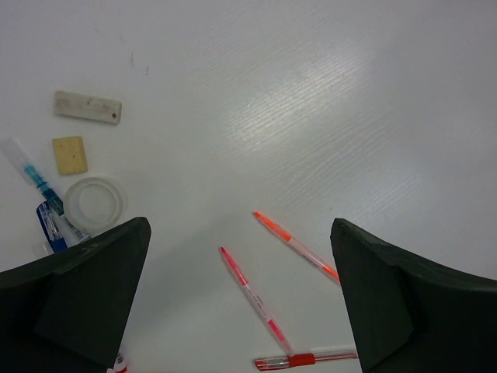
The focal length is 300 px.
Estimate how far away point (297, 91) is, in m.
0.303
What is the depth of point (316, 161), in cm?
31.3
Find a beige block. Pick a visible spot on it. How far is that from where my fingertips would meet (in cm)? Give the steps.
Where the fingertips would meet: pixel (238, 223), depth ~ 14.9 cm
Beige block: pixel (67, 148), depth ~ 26.5 cm
Ahead = object depth - fingertip depth = 26.5 - 14.9 = 11.6 cm
Right of the fingertips ~ -15.5 cm
Down from the fingertips ~ -5.4 cm
Distance = sqrt(ahead**2 + right**2 + down**2) = sqrt(11.6**2 + (-15.5)**2 + (-5.4)**2) = 20.1 cm
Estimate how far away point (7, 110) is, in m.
0.265
